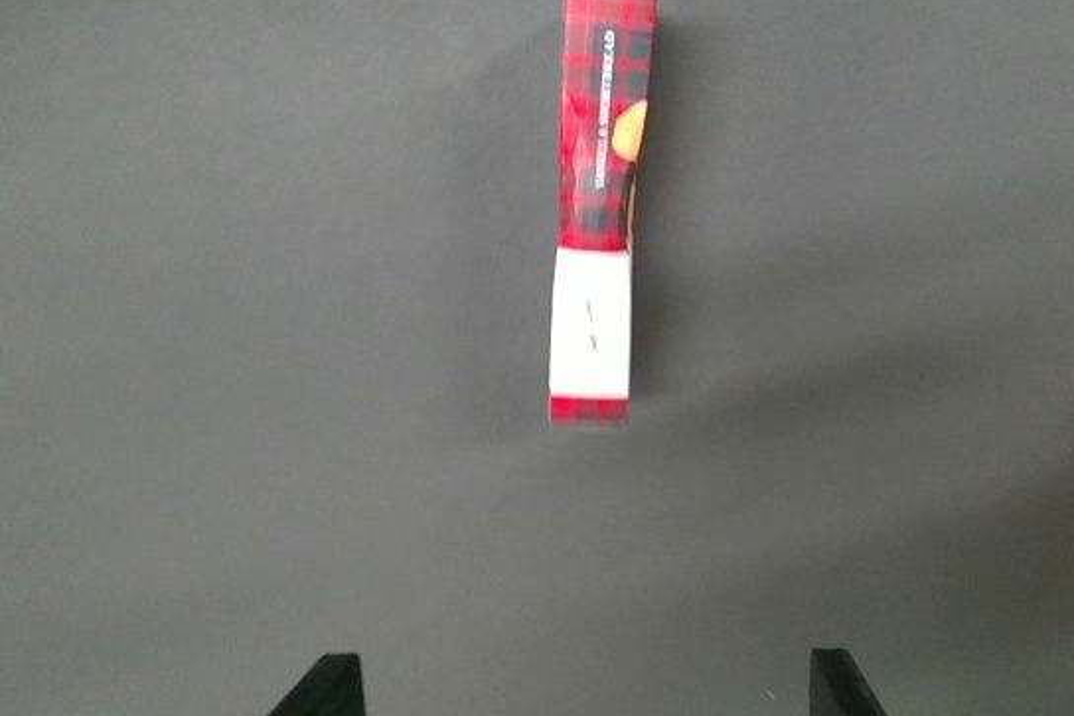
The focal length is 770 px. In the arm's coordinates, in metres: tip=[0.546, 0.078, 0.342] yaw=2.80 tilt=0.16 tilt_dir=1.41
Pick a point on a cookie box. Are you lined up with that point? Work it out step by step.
Cookie box: at (597, 202)
Where the gripper would land: (596, 365)
Offset right in the picture ≈ 0.003 m
Offset up in the picture ≈ 0.080 m
Picture right, in the arm's axes = (cos(yaw), sin(yaw)) = (cos(2.80), sin(2.80)) = (-0.942, 0.335)
Picture up, in the arm's axes = (-sin(yaw), cos(yaw)) = (-0.335, -0.942)
Move = offset right · picture right + offset up · picture up = 0.003 · (-0.942, 0.335) + 0.080 · (-0.335, -0.942) = (-0.030, -0.074) m
Goal = tip + move = (0.546, 0.078) + (-0.030, -0.074) = (0.516, 0.004) m
Length of the move = √((-0.030)² + (-0.074)²) = 0.080 m
Lined up (within 0.02 m)? 0.080 ≥ 0.02, so no
